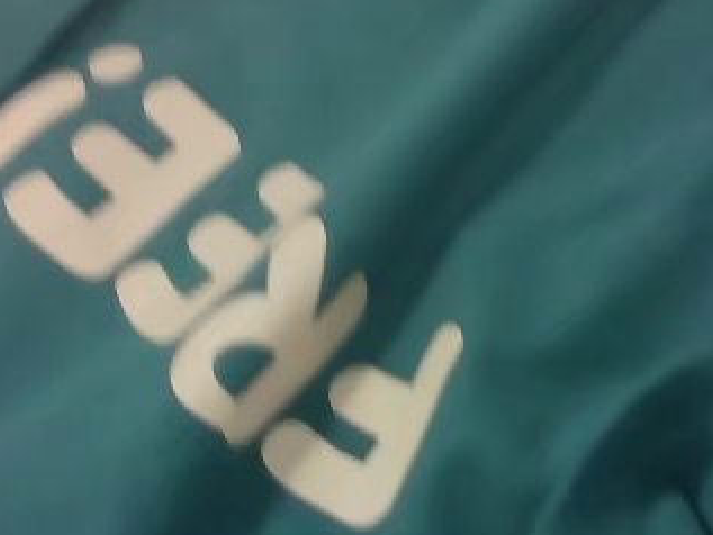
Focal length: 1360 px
Distance from camera: which is greater, pixel (680, 363) or the letters located at (214, 304)?
The letters located at (214, 304)
What depth does the camera see pixel (131, 432) at? [centimeters]
28.1 centimetres
Tell me: pixel (498, 338) or pixel (621, 52), which is nearer the camera?
Pixel (498, 338)
Could you work out the distance between pixel (131, 432) and the letters located at (214, 304)? [centimeters]
3.6 centimetres
